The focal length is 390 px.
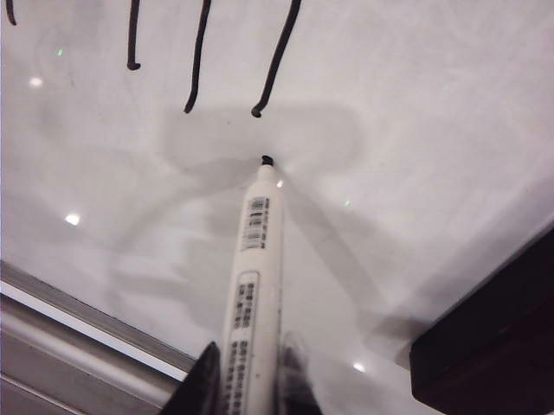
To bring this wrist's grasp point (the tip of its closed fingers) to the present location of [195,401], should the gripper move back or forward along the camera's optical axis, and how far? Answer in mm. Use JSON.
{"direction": "back", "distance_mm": 20}

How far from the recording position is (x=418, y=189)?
6.14 inches

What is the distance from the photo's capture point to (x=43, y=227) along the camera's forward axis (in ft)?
0.733

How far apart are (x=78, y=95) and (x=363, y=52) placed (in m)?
0.120

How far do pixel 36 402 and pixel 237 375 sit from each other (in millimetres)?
221

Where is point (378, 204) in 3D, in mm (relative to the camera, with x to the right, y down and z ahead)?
(40, -1, 164)

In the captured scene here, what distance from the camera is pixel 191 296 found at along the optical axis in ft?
0.745

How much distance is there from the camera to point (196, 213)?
19.0 centimetres

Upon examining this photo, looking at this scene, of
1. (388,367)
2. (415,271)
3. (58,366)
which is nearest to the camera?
(415,271)

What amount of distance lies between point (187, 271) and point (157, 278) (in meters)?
0.022

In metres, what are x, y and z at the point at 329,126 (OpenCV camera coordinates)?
(0.018, -0.030, 0.150)

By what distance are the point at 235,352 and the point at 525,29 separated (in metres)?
0.124

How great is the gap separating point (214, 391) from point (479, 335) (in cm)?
12.8

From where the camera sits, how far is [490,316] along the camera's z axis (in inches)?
6.39

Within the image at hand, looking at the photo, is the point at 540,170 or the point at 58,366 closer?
the point at 540,170

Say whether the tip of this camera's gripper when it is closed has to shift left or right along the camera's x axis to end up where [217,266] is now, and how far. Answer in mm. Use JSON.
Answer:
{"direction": "left", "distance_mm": 25}

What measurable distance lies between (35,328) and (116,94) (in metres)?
0.194

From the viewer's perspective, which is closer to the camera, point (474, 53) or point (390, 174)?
point (474, 53)

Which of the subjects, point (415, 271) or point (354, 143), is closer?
point (354, 143)

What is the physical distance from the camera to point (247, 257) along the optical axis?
11.6cm

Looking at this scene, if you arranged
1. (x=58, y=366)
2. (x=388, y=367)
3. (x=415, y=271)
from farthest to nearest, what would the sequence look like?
(x=58, y=366) → (x=388, y=367) → (x=415, y=271)

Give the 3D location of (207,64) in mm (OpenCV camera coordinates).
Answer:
(-28, -53, 147)

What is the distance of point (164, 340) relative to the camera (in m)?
0.260

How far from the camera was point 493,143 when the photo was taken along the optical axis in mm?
139

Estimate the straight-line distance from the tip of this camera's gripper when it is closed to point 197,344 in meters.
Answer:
0.171

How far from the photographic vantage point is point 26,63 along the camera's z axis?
0.542 feet

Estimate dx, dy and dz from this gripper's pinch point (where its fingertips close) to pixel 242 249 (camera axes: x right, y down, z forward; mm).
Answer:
(-3, -24, 25)
